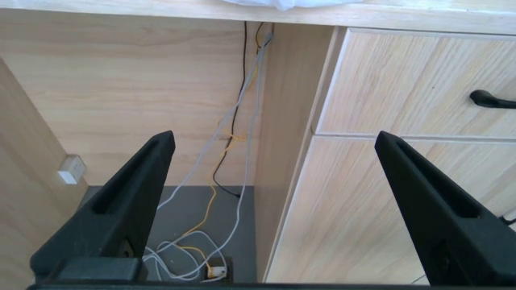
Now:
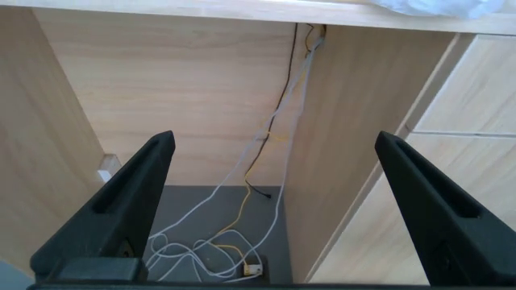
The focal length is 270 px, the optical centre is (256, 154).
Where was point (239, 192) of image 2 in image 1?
[205, 192]
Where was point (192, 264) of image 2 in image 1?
[155, 267]
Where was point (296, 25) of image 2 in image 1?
[245, 22]
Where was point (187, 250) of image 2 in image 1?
[150, 253]
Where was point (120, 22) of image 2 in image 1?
[61, 19]
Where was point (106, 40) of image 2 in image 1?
[49, 38]
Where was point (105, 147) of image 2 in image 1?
[66, 148]
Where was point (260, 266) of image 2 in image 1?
[224, 268]
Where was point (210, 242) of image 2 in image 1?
[175, 243]
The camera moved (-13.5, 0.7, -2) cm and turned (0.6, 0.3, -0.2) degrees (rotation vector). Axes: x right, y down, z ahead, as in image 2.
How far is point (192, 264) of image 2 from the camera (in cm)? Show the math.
Match in image 1: (155, 267)
Lens distortion: small
Without the rotation = (155, 267) rotated by (-0.6, -0.3, 0.2) degrees = (153, 270)
Disparity in x = 153 - 192 = -39 px
Pixels from centre = 153 - 256 = -103 px
Depth = (focal length × move right - pixels from centre × move ahead) / disparity = (270 × (-13.5) - (-103) × (-2)) / (-39) = (-3645 - 206) / (-39) = -3851 / (-39) = 98.7 cm
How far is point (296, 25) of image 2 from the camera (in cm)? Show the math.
Match in image 1: (245, 22)
Lens distortion: small
Without the rotation = (245, 22) rotated by (-0.6, -0.3, 0.2) degrees = (244, 25)
Disparity in x = 244 - 296 = -52 px
Pixels from centre = 244 - 256 = -12 px
Depth = (focal length × move right - pixels from centre × move ahead) / disparity = (270 × (-13.5) - (-12) × (-2)) / (-52) = (-3645 - 24) / (-52) = -3669 / (-52) = 70.6 cm
